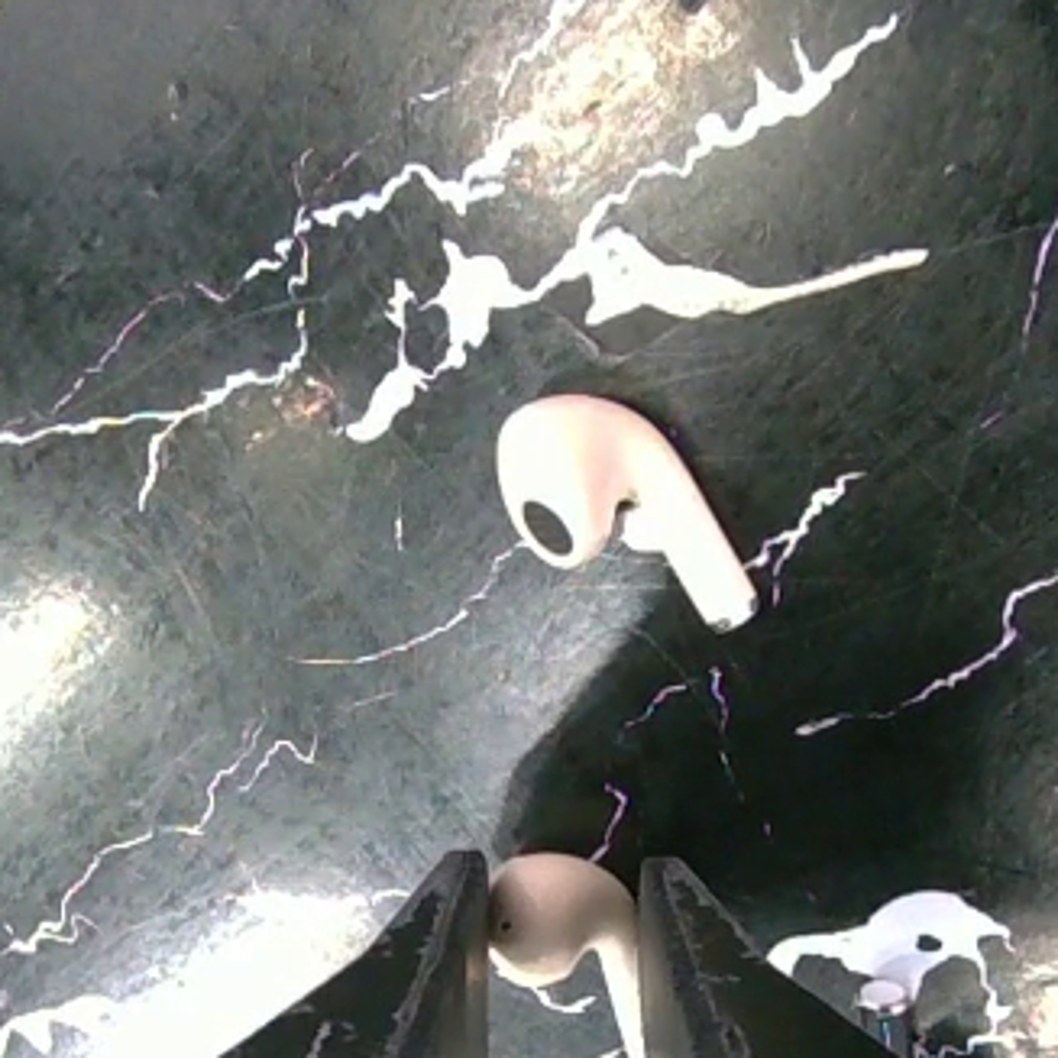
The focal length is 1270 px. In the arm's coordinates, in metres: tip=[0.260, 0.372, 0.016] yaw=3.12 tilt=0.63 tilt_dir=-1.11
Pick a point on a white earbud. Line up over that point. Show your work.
White earbud: at (558, 910)
Where the gripper would land: (565, 874)
Error right in the image ≈ 0.000 m
Error up in the image ≈ -0.004 m
Image right, in the arm's axes = (cos(yaw), sin(yaw)) = (cos(3.12), sin(3.12)) = (-1.000, 0.022)
Image up, in the arm's axes = (-sin(yaw), cos(yaw)) = (-0.022, -1.000)
Move = error right × image right + error up × image up = 0.000 × (-1.000, 0.022) + (-0.004) × (-0.022, -1.000) = (0.000, 0.004) m
Target = tip + move = (0.260, 0.372) + (0.000, 0.004) = (0.260, 0.376) m
Length of the move = √(0.000² + 0.004²) = 0.004 m
Lined up to begin with (within 0.02 m)? 0.004 < 0.02, so yes
